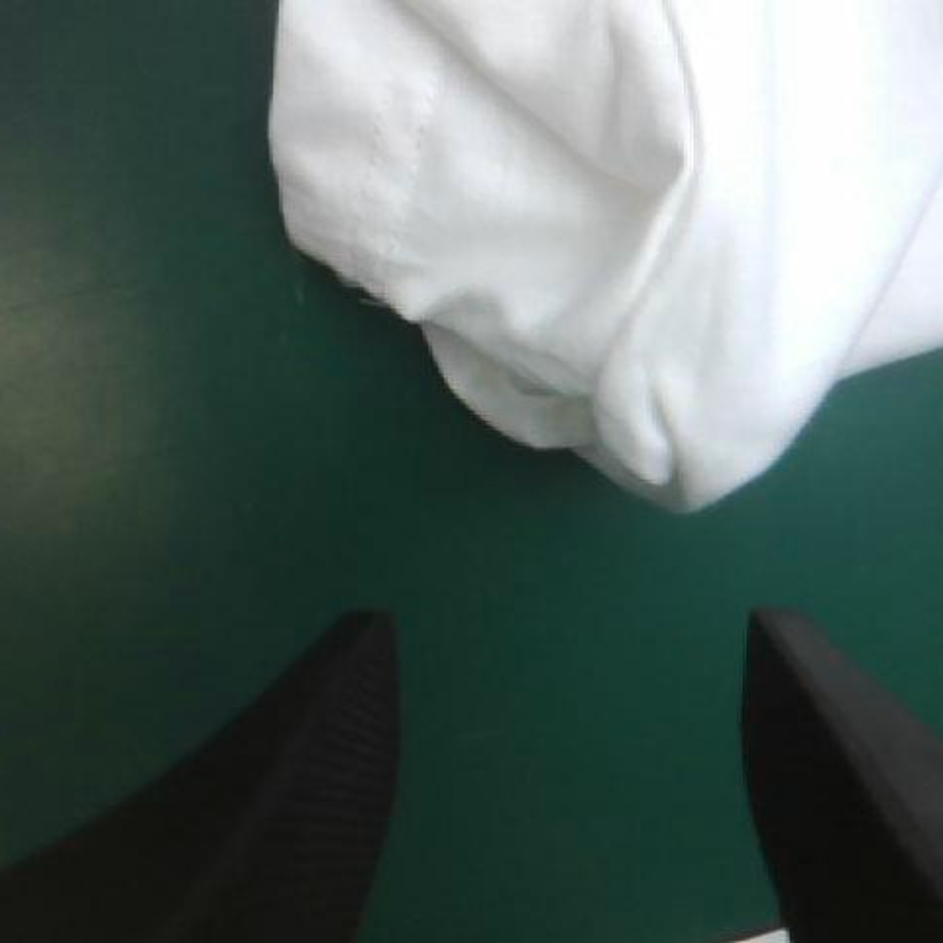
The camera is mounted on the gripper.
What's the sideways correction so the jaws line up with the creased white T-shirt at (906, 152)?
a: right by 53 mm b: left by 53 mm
a

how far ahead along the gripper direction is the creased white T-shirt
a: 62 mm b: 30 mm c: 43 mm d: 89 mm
a

